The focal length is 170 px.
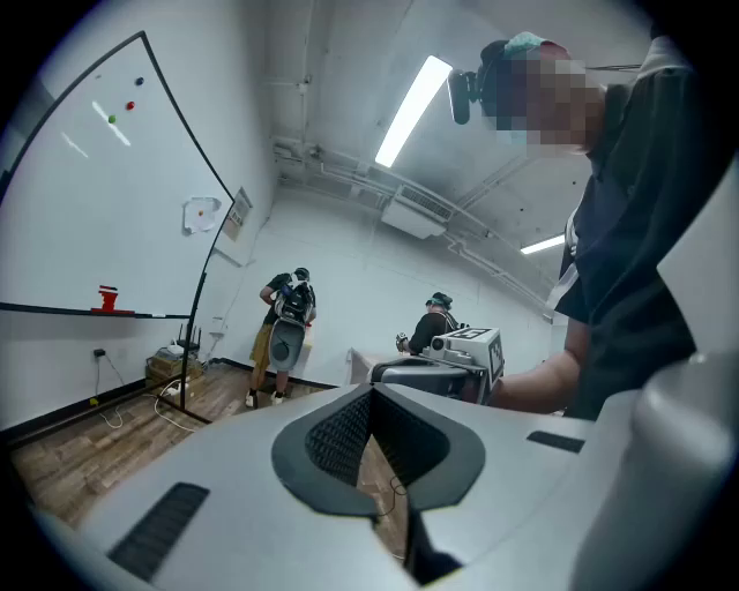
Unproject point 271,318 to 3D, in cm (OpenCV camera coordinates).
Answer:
(-95.1, 21.8, 155.0)

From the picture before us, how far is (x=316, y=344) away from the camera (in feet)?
8.163

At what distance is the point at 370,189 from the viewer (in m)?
2.513

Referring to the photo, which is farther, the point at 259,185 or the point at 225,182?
the point at 259,185

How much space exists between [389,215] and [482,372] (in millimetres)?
2831

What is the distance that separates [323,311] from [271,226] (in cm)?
159.1

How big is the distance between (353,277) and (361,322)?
0.725 meters

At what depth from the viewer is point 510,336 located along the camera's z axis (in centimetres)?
358.7

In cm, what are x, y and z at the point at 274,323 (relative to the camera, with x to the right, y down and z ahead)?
(-91.1, 26.9, 152.2)

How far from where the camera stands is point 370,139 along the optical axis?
1.679 meters

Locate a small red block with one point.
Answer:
(106, 299)

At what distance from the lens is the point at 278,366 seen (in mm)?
1481

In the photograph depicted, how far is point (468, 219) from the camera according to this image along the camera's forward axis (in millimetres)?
2741

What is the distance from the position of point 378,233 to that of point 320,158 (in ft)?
4.940

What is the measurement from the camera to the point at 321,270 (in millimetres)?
2615

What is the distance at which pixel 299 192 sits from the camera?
261.2cm

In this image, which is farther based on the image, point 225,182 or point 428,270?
point 428,270

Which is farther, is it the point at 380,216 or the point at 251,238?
the point at 380,216
